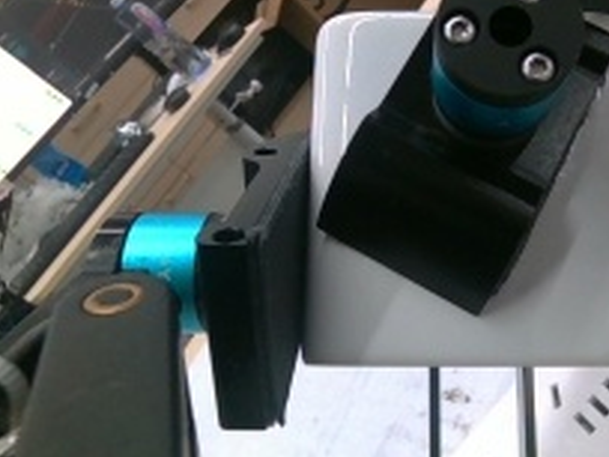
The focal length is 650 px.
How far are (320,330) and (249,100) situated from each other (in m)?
1.919

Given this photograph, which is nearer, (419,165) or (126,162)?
(419,165)

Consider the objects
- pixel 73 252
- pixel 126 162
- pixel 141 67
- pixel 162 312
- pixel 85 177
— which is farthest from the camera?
pixel 141 67

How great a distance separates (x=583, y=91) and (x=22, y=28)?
1.826 meters

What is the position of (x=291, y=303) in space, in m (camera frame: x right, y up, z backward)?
(-0.001, -0.010, -0.088)

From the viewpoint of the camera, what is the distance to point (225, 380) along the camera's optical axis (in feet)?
0.271

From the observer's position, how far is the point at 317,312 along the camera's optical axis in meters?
0.092

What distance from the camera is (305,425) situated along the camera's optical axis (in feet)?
1.106

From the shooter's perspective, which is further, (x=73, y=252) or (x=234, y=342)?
(x=73, y=252)

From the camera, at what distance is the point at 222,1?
2.667 metres

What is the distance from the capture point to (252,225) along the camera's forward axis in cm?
7.8

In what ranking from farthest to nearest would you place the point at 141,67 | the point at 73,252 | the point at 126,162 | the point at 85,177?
the point at 141,67
the point at 85,177
the point at 126,162
the point at 73,252

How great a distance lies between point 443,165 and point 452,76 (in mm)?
12

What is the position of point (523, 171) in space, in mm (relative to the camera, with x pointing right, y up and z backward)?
(28, 7, -78)

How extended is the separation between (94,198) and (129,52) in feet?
1.530

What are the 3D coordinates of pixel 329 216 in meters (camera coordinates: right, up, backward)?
(0.004, 0.002, -0.086)

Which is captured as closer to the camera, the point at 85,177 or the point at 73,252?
the point at 73,252

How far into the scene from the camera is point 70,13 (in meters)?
1.721

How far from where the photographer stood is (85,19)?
5.684 ft

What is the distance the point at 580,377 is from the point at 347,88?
5.34 inches

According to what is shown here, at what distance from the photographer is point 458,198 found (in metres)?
0.079

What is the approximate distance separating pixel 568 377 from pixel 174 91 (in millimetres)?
1489

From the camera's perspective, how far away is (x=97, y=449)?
5.4cm
